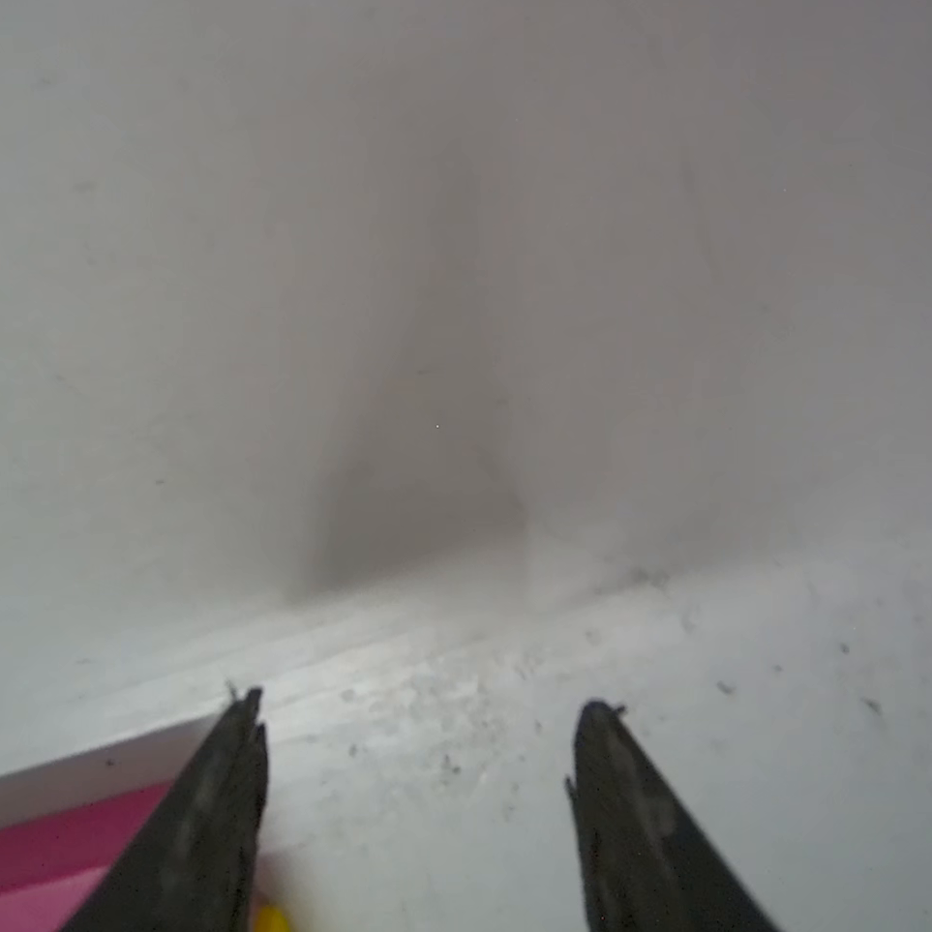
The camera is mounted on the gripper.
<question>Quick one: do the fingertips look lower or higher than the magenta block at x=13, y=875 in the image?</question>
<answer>higher</answer>
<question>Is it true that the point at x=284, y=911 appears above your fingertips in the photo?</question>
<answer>no</answer>
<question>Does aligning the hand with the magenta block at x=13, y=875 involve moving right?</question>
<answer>no</answer>
